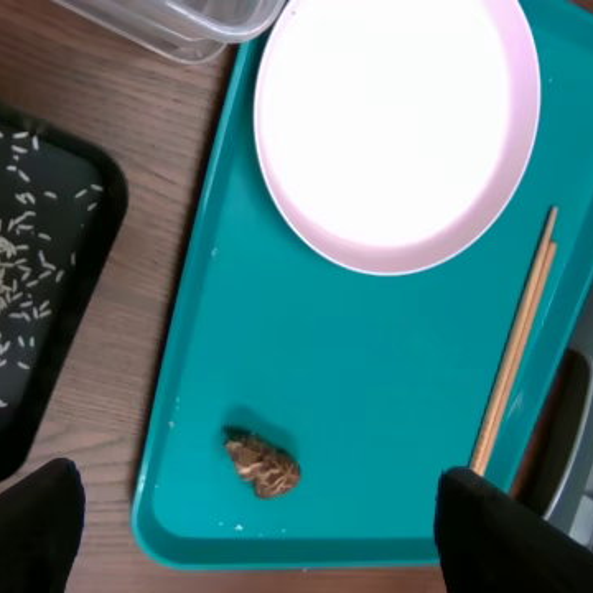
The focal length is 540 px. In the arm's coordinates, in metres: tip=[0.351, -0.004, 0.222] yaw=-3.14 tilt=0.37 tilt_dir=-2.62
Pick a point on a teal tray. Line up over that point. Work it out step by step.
Teal tray: at (335, 359)
Spot straight below the gripper: (131, 251)
Offset right in the image ≈ 0.132 m
Offset up in the image ≈ -0.082 m
Image right, in the arm's axes = (cos(yaw), sin(yaw)) = (cos(-3.14), sin(-3.14)) = (-1.000, -0.002)
Image up, in the arm's axes = (-sin(yaw), cos(yaw)) = (0.002, -1.000)
Move = offset right × image right + offset up × image up = 0.132 × (-1.000, -0.002) + (-0.082) × (0.002, -1.000) = (-0.132, 0.082) m
New position = tip + move = (0.351, -0.004) + (-0.132, 0.082) = (0.219, 0.078) m
Length of the move = √((-0.132)² + 0.082²) = 0.155 m
Already lined up (within 0.02 m)? 0.155 ≥ 0.02, so no
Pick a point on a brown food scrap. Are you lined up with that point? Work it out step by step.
Brown food scrap: at (266, 466)
Spot straight below the gripper: (131, 251)
Offset right in the image ≈ 0.075 m
Offset up in the image ≈ -0.138 m
Image right, in the arm's axes = (cos(yaw), sin(yaw)) = (cos(-3.14), sin(-3.14)) = (-1.000, -0.002)
Image up, in the arm's axes = (-sin(yaw), cos(yaw)) = (0.002, -1.000)
Move = offset right × image right + offset up × image up = 0.075 × (-1.000, -0.002) + (-0.138) × (0.002, -1.000) = (-0.075, 0.138) m
New position = tip + move = (0.351, -0.004) + (-0.075, 0.138) = (0.276, 0.134) m
Length of the move = √((-0.075)² + 0.138²) = 0.157 m
Lined up (within 0.02 m)? 0.157 ≥ 0.02, so no
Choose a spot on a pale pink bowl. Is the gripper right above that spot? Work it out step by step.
Pale pink bowl: at (397, 104)
Spot straight below the gripper: (131, 251)
Offset right in the image ≈ 0.161 m
Offset up in the image ≈ 0.084 m
Image right, in the arm's axes = (cos(yaw), sin(yaw)) = (cos(-3.14), sin(-3.14)) = (-1.000, -0.002)
Image up, in the arm's axes = (-sin(yaw), cos(yaw)) = (0.002, -1.000)
Move = offset right × image right + offset up × image up = 0.161 × (-1.000, -0.002) + 0.084 × (0.002, -1.000) = (-0.161, -0.084) m
New position = tip + move = (0.351, -0.004) + (-0.161, -0.084) = (0.190, -0.088) m
Length of the move = √((-0.161)² + (-0.084)²) = 0.182 m
Lined up (within 0.02 m)? 0.182 ≥ 0.02, so no
